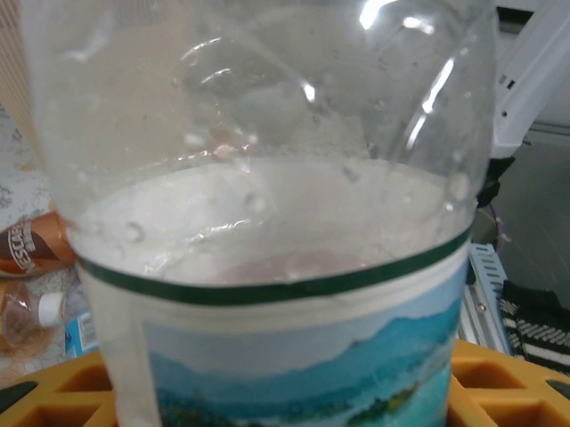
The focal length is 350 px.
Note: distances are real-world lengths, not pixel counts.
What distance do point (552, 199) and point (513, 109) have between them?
343mm

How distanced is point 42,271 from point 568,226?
28.10 inches

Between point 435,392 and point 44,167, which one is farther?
point 44,167

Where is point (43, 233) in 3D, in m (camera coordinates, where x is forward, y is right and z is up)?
(0.339, -0.233, -0.019)

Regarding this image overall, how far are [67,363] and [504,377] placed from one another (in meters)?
0.09

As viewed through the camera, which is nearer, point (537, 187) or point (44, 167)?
point (44, 167)

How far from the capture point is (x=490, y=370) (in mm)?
77

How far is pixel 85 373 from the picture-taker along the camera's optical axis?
0.08 meters

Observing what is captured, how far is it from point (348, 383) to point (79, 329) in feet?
0.93

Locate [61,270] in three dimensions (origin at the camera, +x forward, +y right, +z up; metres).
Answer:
(0.378, -0.238, -0.062)

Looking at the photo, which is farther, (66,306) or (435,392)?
(66,306)

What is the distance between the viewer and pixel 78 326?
27.4 centimetres

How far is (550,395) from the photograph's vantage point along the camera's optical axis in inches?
2.47

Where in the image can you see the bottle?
(268, 223)

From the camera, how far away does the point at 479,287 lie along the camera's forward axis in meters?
0.43

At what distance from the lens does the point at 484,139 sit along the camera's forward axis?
35.5cm

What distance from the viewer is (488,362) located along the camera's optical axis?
7.7 centimetres

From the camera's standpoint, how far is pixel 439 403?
63 mm
